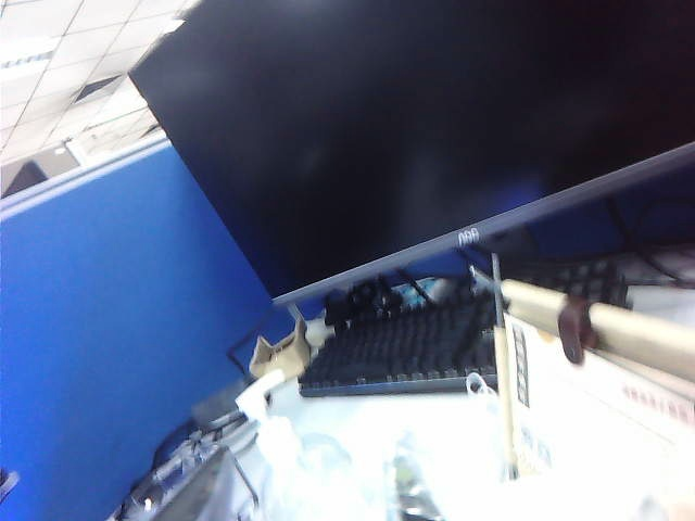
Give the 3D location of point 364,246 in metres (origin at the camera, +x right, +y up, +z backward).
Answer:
(0.013, 0.015, -0.599)

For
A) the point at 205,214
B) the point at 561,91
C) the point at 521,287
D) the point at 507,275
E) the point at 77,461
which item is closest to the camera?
the point at 521,287

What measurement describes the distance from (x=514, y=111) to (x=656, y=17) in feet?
0.416

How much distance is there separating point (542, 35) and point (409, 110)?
0.135 metres

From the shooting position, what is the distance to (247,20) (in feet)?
1.727

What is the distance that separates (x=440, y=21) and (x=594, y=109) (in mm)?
158

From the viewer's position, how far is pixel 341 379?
0.649m

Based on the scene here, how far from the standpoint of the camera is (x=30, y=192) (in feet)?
2.401

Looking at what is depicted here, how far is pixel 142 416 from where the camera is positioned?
0.780m

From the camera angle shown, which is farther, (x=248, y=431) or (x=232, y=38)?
(x=248, y=431)

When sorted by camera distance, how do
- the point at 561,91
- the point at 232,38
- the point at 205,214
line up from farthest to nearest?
the point at 205,214 → the point at 232,38 → the point at 561,91

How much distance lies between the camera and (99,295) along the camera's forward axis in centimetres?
76.9

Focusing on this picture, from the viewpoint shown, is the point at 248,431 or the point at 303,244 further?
the point at 248,431

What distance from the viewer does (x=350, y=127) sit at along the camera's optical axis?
535 mm

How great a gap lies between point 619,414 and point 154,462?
72.1cm

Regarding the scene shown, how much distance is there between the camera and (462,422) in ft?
1.618

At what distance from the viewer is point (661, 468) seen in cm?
24.5

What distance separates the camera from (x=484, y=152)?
1.608ft

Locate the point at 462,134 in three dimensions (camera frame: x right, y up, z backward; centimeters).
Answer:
(10.7, 12.4, -49.1)

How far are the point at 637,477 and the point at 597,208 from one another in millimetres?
386

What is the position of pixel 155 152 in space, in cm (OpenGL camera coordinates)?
(-35.6, 19.2, -89.3)

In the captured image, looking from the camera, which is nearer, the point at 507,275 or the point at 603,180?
the point at 603,180

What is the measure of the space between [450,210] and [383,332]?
0.220 metres
